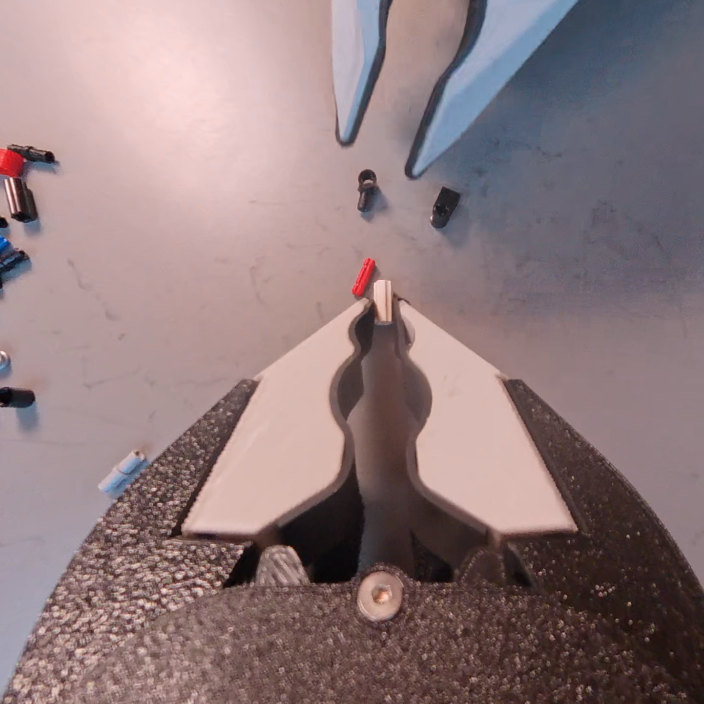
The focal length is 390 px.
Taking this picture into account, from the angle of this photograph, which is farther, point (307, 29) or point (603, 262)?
point (307, 29)

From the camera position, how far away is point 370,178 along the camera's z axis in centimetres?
16.1

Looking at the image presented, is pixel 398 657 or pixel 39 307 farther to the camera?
pixel 39 307

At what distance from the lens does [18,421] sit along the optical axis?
0.159 m

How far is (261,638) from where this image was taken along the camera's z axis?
0.050m

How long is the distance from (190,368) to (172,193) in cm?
7.5

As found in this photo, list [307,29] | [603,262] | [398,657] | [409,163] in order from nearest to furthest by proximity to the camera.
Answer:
[398,657], [409,163], [603,262], [307,29]

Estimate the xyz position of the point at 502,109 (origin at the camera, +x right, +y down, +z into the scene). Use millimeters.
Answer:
(67, -107, 165)

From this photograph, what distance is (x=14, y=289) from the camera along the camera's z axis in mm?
169

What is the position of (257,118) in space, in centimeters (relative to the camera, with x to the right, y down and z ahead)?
(-3.9, -10.2, 17.4)

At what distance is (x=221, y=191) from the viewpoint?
0.556ft

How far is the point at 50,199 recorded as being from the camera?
175 millimetres

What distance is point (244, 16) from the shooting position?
0.605 ft

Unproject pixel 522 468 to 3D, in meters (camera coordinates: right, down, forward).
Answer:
(0.033, 0.022, 0.072)

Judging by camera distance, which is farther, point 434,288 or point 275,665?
point 434,288

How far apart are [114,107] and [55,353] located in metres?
0.109

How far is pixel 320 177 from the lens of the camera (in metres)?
0.167

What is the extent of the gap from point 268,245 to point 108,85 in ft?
0.346

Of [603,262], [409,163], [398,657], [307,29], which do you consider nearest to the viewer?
[398,657]

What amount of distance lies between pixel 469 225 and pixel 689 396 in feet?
0.351

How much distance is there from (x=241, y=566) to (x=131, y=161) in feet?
0.580

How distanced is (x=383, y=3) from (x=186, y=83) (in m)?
0.114

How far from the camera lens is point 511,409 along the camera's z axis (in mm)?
85
